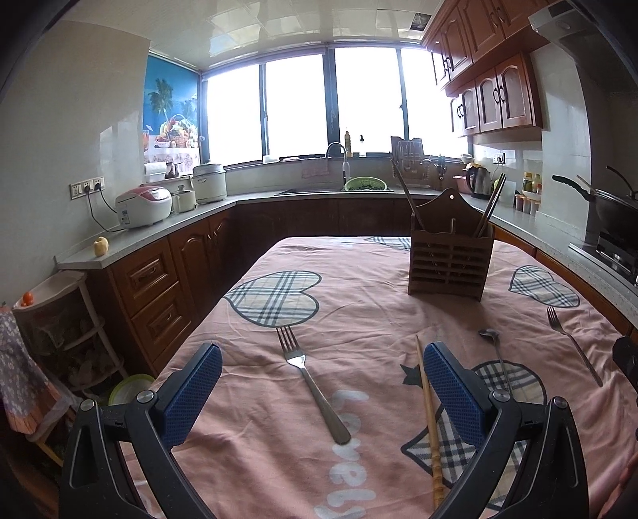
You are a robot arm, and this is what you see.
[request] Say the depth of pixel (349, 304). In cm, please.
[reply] Maybe 42.6 cm.
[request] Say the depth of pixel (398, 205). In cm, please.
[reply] Maybe 148.0 cm.
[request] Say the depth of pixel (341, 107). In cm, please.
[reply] Maybe 187.2 cm.
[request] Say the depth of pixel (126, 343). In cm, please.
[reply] Maybe 79.3 cm.
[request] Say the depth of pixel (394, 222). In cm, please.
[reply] Maybe 152.7 cm.
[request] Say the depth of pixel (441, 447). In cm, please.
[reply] Maybe 17.4 cm.
